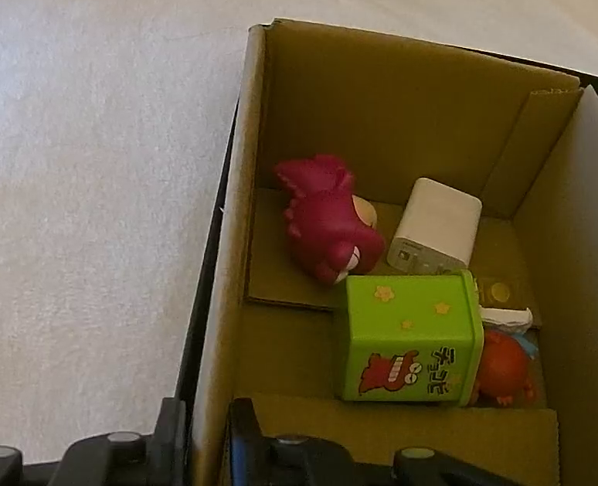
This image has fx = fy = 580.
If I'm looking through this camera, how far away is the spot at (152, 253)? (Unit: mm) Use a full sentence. In this image, the depth of the spot at (152, 253) is roughly 259 millimetres.
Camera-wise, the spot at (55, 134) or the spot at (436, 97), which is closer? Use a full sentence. Between the spot at (436, 97) and the spot at (55, 134), the nearer to the camera turns out to be the spot at (436, 97).
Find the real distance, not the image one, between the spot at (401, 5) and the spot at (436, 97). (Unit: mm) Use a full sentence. The spot at (401, 5) and the spot at (436, 97) are 218 millimetres apart.
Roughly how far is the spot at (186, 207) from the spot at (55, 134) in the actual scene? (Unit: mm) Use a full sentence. The distance separating the spot at (186, 207) and the spot at (55, 134) is roughly 98 millimetres.
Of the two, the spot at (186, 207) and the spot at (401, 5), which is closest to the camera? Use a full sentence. Comparing the spot at (186, 207) and the spot at (401, 5), the smaller distance from the camera belongs to the spot at (186, 207).
